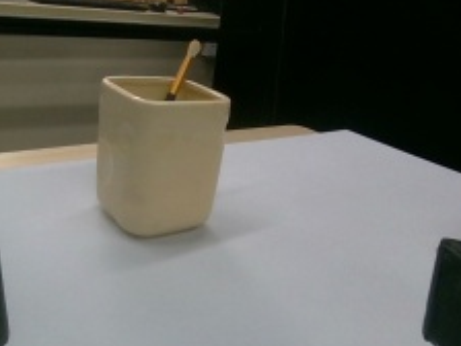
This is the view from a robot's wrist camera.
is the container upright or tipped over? Upright
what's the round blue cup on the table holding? The cup is cream and squarish, not round and blue, and it holds a thin stick with a pale tip.
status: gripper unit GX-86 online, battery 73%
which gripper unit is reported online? The unit online is GX-86.
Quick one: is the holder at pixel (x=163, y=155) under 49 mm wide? No.
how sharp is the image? A bit soft and grainy
